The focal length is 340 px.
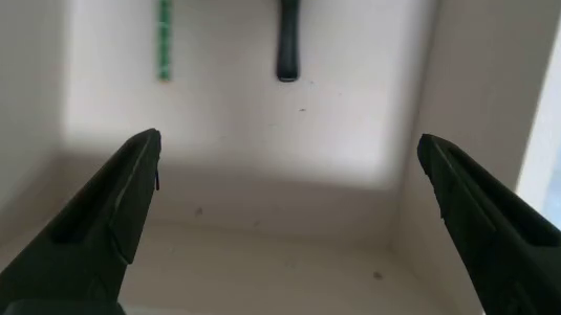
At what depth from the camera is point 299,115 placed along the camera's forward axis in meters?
0.327

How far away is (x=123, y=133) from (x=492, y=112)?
0.998 ft

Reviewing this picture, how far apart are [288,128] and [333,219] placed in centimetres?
10.3

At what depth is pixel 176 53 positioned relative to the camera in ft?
1.002

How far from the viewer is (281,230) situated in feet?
1.138

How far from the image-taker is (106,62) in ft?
0.987

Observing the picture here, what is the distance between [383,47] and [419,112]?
7.0 centimetres

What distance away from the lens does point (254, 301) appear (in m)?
0.253

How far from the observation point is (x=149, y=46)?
303 millimetres

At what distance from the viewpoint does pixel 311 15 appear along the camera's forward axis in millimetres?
306

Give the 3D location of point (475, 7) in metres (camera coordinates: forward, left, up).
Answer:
(0.263, -0.148, 0.114)

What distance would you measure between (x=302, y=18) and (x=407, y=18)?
0.094 m

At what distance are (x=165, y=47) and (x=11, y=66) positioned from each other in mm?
117

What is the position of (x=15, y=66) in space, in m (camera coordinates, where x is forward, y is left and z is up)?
(0.237, 0.191, 0.066)

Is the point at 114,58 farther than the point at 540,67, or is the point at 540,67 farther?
the point at 114,58

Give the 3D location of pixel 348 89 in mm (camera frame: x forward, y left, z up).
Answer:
(324, -64, 64)

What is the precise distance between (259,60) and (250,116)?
5.3 cm

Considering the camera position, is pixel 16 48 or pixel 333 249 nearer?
pixel 16 48

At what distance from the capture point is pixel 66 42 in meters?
0.290

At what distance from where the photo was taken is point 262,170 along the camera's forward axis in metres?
0.334
